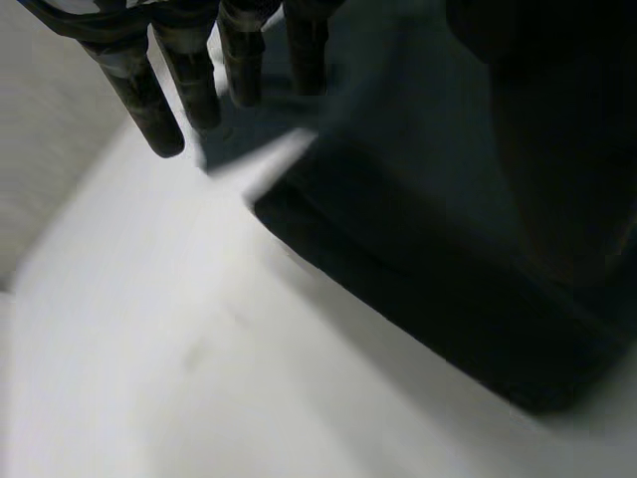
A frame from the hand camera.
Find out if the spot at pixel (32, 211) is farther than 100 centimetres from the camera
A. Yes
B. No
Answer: B
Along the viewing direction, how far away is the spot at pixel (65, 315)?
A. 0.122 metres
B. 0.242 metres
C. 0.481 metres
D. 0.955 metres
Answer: C
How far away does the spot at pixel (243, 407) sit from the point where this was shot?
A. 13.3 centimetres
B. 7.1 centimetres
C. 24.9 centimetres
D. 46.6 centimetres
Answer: C
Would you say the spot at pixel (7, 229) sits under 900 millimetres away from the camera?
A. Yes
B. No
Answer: A
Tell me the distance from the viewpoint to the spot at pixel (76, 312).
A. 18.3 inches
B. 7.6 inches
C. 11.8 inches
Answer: A
